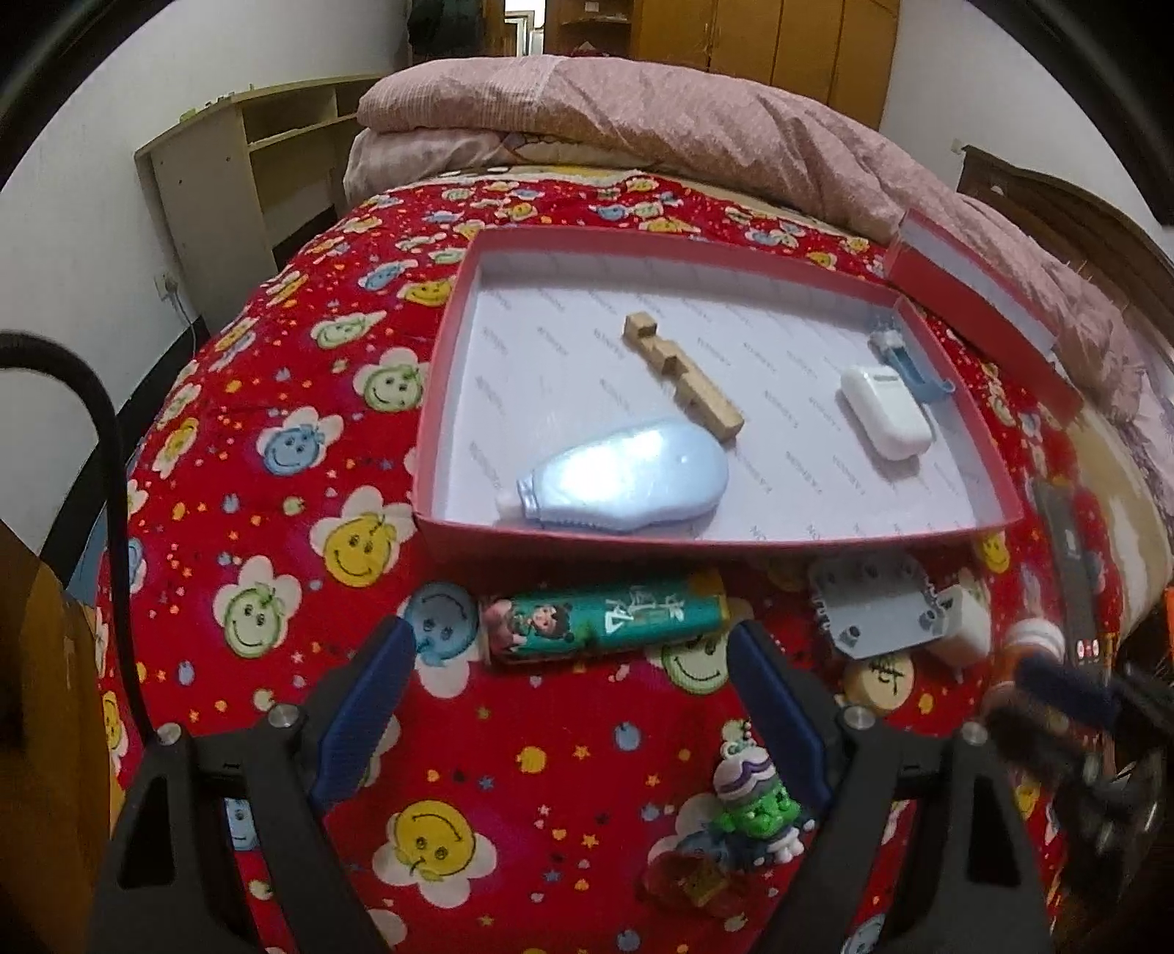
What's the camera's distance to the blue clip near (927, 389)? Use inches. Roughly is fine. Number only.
8
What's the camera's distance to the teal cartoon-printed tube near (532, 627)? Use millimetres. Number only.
132
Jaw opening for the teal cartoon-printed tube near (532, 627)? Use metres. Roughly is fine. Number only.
0.02
